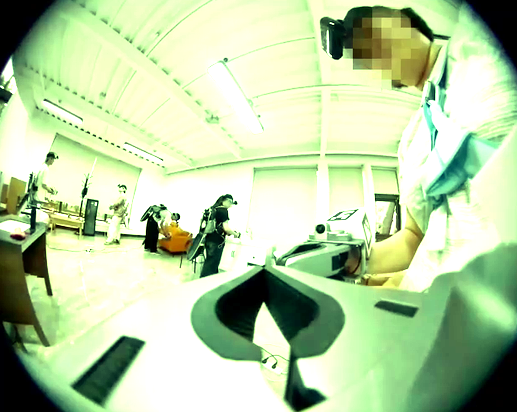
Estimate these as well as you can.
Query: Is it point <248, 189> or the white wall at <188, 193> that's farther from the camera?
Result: The white wall at <188, 193>.
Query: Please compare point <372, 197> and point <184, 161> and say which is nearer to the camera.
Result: Point <372, 197>.
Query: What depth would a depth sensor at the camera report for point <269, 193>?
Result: 2.96 m.
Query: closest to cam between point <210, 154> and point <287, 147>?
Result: Point <287, 147>.
